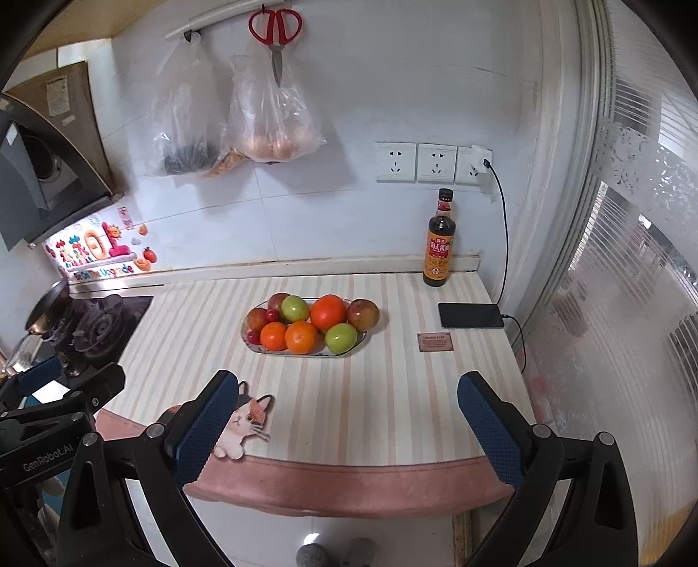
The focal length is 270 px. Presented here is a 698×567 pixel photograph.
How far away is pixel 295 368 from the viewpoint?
528mm

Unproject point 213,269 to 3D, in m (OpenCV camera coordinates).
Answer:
(-0.397, -0.081, 0.733)

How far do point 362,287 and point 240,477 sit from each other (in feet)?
1.71

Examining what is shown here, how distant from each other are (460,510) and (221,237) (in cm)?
83.0

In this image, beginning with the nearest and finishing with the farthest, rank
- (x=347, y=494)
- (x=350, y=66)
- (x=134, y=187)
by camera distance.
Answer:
(x=347, y=494)
(x=350, y=66)
(x=134, y=187)

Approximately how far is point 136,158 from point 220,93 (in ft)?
1.04

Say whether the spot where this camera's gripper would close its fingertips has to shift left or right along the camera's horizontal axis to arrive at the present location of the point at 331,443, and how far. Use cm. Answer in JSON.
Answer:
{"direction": "left", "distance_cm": 2.7}

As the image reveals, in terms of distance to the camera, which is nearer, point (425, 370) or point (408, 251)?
point (425, 370)

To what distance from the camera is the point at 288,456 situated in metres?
0.39

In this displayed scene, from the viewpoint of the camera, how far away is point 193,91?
1.054ft

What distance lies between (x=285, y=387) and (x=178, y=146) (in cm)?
51.6

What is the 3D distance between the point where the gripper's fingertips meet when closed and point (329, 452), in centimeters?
35.3

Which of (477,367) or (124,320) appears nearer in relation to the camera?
(477,367)

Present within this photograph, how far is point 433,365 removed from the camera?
509 mm

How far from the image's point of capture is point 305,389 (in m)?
0.49

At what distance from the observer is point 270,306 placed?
57.8cm

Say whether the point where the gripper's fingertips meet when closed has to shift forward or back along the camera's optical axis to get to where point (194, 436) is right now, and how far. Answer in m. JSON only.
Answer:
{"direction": "back", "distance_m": 0.058}

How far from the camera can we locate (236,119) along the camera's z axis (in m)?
0.38

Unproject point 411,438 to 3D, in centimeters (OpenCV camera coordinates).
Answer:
(11.1, 24.2, 40.7)

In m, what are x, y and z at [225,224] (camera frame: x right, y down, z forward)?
(-0.317, -0.188, 0.639)

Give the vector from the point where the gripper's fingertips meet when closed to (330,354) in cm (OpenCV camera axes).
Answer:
(-3.4, 8.0, 40.9)

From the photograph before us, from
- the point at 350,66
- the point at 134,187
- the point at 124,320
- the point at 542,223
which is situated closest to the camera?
the point at 350,66

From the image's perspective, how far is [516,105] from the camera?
38.8 cm

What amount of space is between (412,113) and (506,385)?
582mm

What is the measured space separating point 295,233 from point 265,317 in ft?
0.76

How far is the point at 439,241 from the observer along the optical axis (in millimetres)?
580

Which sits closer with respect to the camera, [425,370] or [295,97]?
[295,97]
